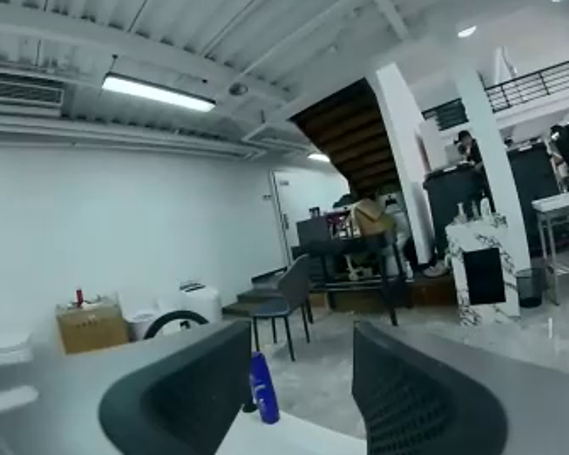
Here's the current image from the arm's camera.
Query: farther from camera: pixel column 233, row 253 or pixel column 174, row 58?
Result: Pixel column 233, row 253.
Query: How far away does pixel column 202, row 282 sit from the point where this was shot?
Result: Roughly 3.72 m.
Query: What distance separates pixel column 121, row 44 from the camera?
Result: Roughly 1.61 m.
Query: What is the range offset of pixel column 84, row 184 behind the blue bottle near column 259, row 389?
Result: Roughly 2.13 m.
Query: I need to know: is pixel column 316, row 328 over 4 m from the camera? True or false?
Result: False.
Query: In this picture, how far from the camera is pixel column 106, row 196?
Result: Roughly 2.87 m.
